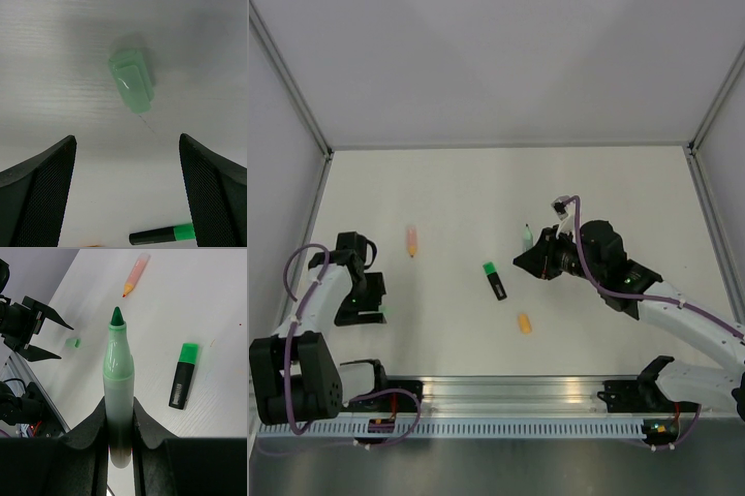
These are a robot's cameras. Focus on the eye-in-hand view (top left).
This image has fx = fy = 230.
How far must I push the gripper forward so the fingertips line up with the pale green cap seen at <131, 80>? (Unit: cm) Answer: 3.1 centimeters.
State the lateral offset of the pale green cap seen at <131, 80> with respect to the gripper tips. (Unit: cm) Answer: 0.3 centimeters to the right.
